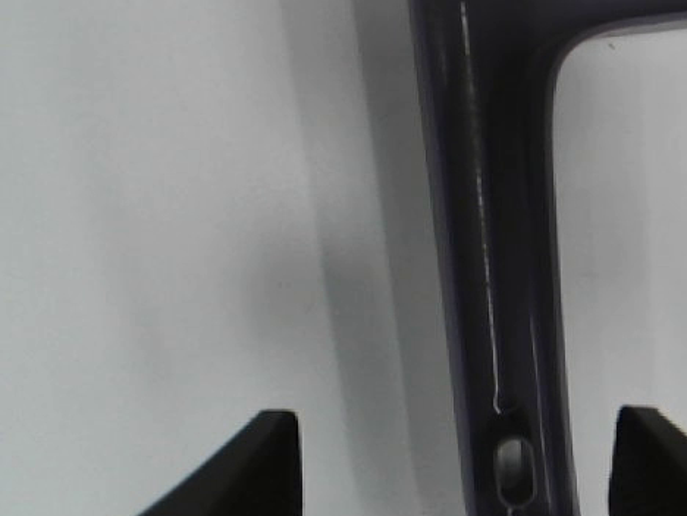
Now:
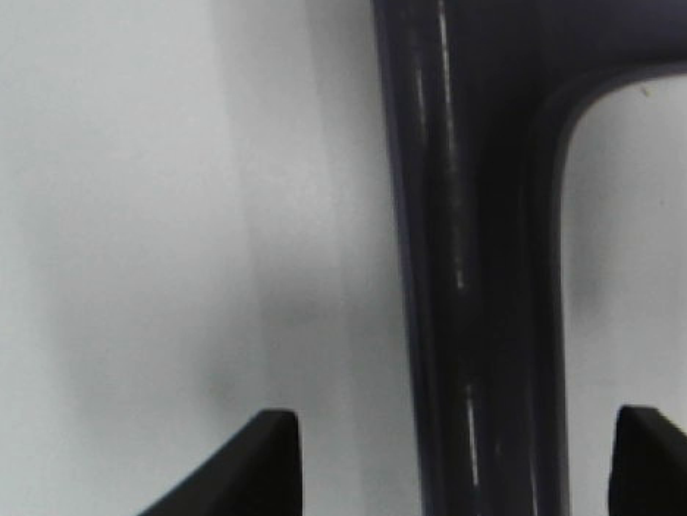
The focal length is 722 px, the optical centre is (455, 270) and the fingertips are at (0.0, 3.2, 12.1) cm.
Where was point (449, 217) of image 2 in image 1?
[470, 150]
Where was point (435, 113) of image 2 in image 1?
[454, 62]
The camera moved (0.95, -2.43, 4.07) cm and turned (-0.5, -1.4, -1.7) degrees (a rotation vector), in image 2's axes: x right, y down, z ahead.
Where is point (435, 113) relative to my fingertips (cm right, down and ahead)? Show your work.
In image 1: (454, 62)
Lens distortion: small
With the camera's turn undone = (454, 62) rotated by (0.5, 1.4, 1.7) degrees = (478, 55)
Shift in y = 55 - 113 = -58 px
Pixels from centre = 55 - 270 = -215 px
Depth = (focal length * move down - pixels from centre * move ahead) / shift = (722 * (-2.43) - (-215) * 4.07) / (-58) = (-1754.46 - (-875.05)) / (-58) = -879.41 / (-58) = 15.2 cm
Right of the camera = (x - centre x) * depth / focal length = (435 - 455) * 15.2 / 722 = -0.4 cm
Down from the camera = (y - centre y) * depth / focal length = (113 - 270) * 15.2 / 722 = -3.3 cm
Offset = (right, down, depth) - fingertips = (-0.4, -3.3, 15.2) - (0.0, 3.2, 12.1) = (-0.4, -6.5, 3.1) cm
Between the fingers? no
